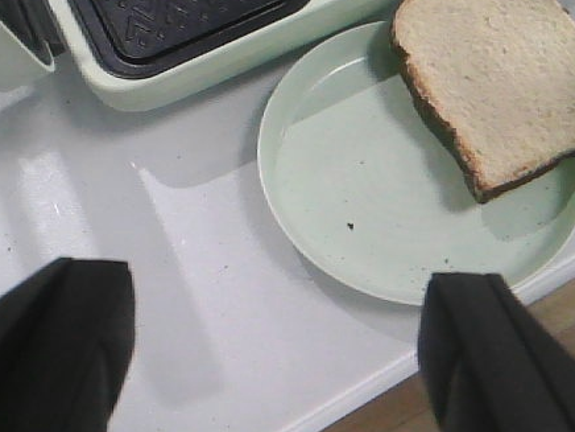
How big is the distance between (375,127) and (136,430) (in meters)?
0.214

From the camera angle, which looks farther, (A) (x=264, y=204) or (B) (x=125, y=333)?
(A) (x=264, y=204)

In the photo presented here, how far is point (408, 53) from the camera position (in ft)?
1.234

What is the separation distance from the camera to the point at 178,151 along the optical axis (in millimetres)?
398

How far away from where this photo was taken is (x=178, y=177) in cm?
39.1

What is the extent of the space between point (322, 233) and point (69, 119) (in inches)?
7.08

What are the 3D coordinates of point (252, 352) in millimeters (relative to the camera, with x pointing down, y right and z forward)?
(71, -18, 348)

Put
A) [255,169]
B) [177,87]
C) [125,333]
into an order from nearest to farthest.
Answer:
1. [125,333]
2. [177,87]
3. [255,169]

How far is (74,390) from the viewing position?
0.083 m

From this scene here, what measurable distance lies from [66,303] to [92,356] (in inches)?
0.53

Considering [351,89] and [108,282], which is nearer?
[108,282]

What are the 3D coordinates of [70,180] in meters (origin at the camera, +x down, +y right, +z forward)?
(-0.022, -0.132, 0.393)

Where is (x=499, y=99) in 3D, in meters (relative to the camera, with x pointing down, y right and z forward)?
(-0.066, 0.121, 0.366)

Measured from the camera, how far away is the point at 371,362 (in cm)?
34.3

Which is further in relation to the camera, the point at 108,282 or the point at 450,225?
the point at 450,225

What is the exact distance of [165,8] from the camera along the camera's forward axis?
0.374 metres

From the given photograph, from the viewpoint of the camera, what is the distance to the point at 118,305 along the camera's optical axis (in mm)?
104

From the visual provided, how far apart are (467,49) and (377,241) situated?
12.5 cm

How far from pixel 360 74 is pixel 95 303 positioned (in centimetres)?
33.1

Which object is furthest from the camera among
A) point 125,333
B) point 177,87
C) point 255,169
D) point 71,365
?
point 255,169

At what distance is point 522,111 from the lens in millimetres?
360

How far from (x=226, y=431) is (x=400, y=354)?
0.096 m

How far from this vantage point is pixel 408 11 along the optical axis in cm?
38.4
